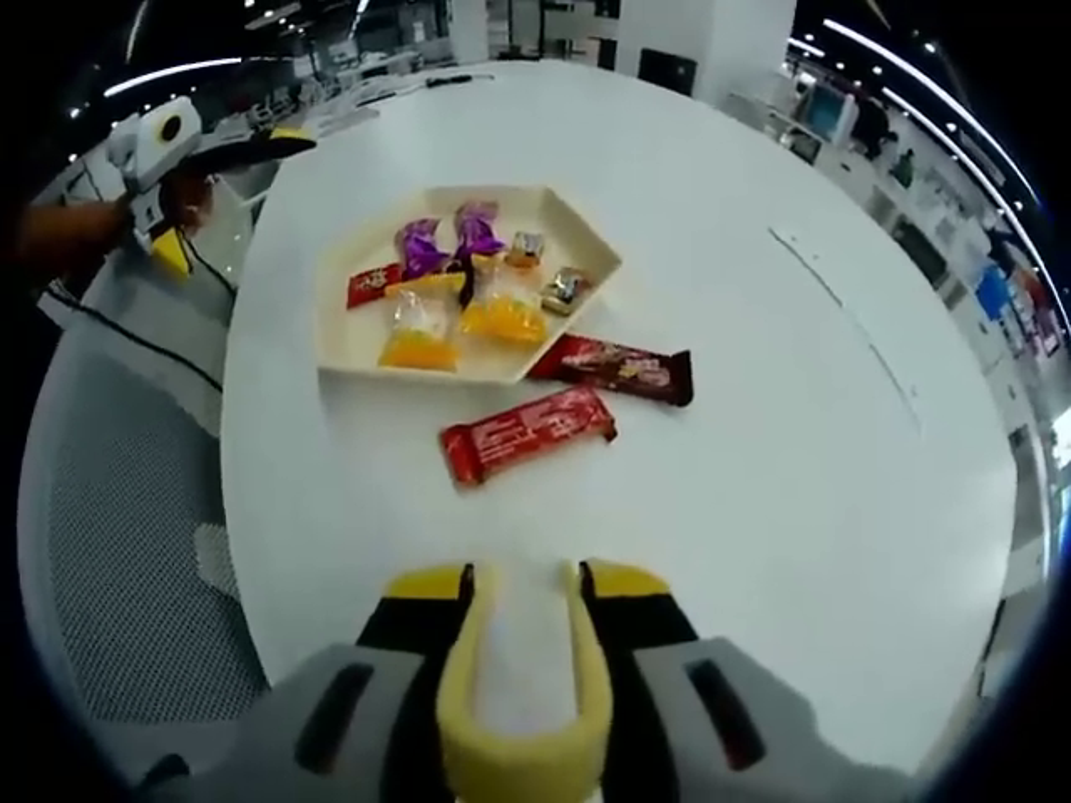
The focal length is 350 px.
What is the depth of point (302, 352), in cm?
21.8
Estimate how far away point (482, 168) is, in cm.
34.0
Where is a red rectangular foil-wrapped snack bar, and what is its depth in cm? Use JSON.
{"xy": [486, 447], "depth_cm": 17.3}
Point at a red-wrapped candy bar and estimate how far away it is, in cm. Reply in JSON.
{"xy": [578, 360], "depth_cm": 19.5}
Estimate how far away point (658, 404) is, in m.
0.20
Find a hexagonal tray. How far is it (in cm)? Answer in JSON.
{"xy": [352, 335], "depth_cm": 21.6}
